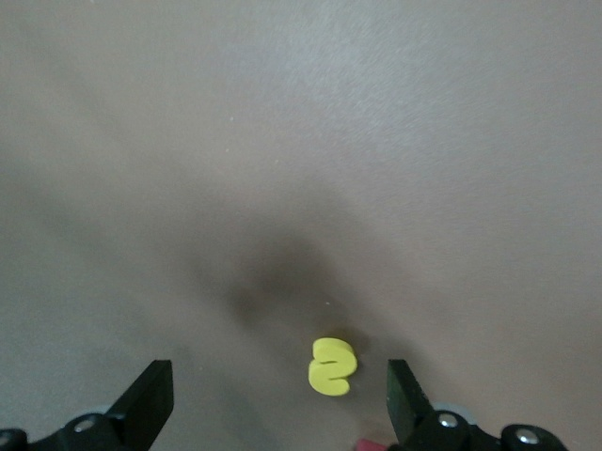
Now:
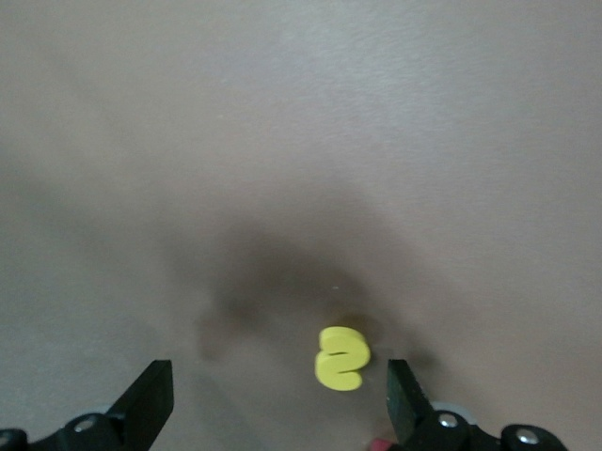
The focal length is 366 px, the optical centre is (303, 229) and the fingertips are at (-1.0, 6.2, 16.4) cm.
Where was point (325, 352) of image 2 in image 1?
[317, 361]
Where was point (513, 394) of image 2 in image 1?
[490, 393]
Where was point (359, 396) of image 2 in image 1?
[347, 401]
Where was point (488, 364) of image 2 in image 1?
[467, 366]
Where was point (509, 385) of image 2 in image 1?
[486, 385]
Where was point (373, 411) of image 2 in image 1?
[359, 413]
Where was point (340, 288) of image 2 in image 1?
[331, 303]
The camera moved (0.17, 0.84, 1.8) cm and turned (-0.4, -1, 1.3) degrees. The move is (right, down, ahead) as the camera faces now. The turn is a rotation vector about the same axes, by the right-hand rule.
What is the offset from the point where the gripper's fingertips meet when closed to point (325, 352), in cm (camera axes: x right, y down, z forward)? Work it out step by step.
Match in image 1: (317, 361)
Lens distortion: small
Without the rotation = (317, 361) rotated by (0.4, 1, -1.3) degrees = (326, 358)
Parallax in y = 358 - 352 = 6 px, too small to triangulate
Depth ≈ 14.4 cm
Right of the camera = (x - centre x) · depth / focal length = (325 - 303) · 14.4 / 366 = 0.9 cm
Down from the camera = (y - centre y) · depth / focal length = (352 - 229) · 14.4 / 366 = 4.8 cm
From the fingertips = (right, down, depth) - fingertips = (0.9, 4.8, 14.4) - (-1.0, 6.2, 16.4) = (1.9, -1.4, -2.0) cm
Between the fingers? maybe
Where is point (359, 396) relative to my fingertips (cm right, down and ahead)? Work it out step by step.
Match in image 1: (347, 401)
Lens distortion: small
Without the rotation = (347, 401) rotated by (0.4, 1, -1.3) degrees = (357, 397)
Parallax in x = 357 - 359 = -2 px, too small to triangulate
Depth ≈ 15.5 cm
Right of the camera = (x - centre x) · depth / focal length = (359 - 303) · 15.5 / 366 = 2.4 cm
Down from the camera = (y - centre y) · depth / focal length = (396 - 229) · 15.5 / 366 = 7.1 cm
From the fingertips = (right, down, depth) - fingertips = (2.4, 7.1, 15.5) - (-1.0, 6.2, 16.4) = (3.4, 0.9, -0.9) cm
Between the fingers? maybe
